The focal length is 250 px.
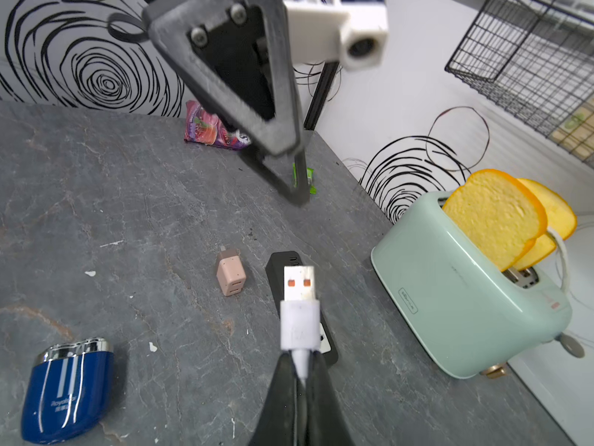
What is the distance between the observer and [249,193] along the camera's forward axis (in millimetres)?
491

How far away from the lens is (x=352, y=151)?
72.2 centimetres

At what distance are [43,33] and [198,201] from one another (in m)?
0.404

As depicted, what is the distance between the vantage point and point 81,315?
10.70 inches

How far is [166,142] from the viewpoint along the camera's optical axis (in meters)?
0.506

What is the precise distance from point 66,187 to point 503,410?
71.6 centimetres

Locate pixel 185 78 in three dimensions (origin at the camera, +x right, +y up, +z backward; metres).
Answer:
(-0.054, 0.065, -0.121)

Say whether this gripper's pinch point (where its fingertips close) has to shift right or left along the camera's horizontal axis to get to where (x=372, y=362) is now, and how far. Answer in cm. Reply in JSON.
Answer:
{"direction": "right", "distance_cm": 10.5}

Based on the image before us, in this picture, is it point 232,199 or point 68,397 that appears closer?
point 68,397

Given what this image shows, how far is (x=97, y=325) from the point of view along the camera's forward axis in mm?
271

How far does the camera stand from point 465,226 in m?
0.339

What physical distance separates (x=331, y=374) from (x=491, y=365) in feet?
0.720

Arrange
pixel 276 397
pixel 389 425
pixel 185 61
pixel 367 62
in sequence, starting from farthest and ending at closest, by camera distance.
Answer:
pixel 389 425
pixel 367 62
pixel 185 61
pixel 276 397

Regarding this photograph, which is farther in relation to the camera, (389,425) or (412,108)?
(412,108)

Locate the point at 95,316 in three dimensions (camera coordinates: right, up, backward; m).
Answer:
(-0.220, -0.096, -0.276)

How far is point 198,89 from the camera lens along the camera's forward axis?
12.3cm

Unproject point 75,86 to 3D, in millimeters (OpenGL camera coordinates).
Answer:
(-456, 263, -517)

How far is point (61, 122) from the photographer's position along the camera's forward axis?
0.445m

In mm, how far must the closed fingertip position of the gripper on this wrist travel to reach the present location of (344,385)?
270

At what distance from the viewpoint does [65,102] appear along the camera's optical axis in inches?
20.71

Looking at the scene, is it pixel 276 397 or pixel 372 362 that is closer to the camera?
pixel 276 397

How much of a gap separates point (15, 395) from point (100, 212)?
8.26 inches

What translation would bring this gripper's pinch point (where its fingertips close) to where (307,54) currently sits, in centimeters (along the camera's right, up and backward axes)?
(0.6, 16.8, -9.1)

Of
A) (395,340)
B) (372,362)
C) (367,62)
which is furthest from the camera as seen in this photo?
(395,340)

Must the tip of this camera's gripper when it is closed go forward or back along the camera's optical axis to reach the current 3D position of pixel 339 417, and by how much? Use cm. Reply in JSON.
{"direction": "back", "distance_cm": 3.1}

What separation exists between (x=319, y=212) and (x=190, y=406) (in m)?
0.372

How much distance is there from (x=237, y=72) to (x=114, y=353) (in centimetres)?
28.4
